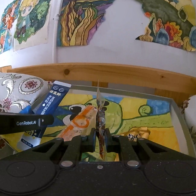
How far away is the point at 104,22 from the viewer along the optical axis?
1.049 ft

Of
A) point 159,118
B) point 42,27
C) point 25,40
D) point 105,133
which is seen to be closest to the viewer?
point 105,133

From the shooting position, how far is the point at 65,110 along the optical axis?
0.929 feet

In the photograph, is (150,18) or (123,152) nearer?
(123,152)

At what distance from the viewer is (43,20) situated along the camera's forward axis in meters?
0.358

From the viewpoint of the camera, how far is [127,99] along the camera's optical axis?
0.970 feet

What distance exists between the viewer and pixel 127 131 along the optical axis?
203mm

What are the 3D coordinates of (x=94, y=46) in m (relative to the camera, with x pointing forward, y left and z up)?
(0.357, 0.012, 0.175)

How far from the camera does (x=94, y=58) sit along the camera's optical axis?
0.370 metres

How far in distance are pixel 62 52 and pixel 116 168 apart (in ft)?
1.393

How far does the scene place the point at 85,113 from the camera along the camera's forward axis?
0.218 meters

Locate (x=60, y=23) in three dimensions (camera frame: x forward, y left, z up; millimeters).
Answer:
(349, 146, 289)

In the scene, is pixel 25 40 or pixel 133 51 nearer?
pixel 133 51

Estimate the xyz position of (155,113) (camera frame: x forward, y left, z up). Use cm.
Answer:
(25.0, -14.3, -3.8)

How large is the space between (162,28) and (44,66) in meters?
0.423

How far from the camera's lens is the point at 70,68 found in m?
0.332

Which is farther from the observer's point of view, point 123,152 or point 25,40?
point 25,40

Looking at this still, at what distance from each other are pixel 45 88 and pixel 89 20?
27.6cm

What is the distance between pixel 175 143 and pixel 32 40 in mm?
612

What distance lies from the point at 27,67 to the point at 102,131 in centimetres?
40.6

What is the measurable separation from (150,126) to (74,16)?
0.431m

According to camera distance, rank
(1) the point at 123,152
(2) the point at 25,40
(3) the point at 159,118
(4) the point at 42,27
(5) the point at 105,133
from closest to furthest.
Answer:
(1) the point at 123,152, (5) the point at 105,133, (3) the point at 159,118, (4) the point at 42,27, (2) the point at 25,40

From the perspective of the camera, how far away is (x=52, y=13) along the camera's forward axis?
0.340 m
